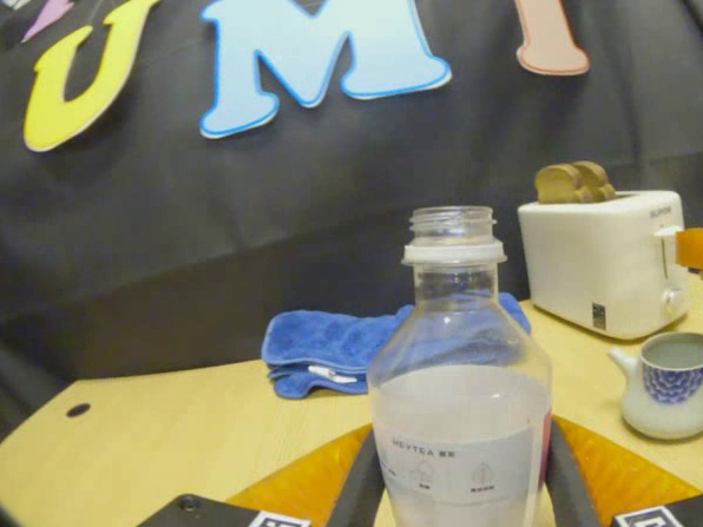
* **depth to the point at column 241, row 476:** 29.4 cm.
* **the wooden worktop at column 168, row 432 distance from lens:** 39.9 cm.
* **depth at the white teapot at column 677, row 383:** 16.1 cm.
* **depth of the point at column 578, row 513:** 6.2 cm.
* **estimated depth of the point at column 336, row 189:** 50.8 cm.
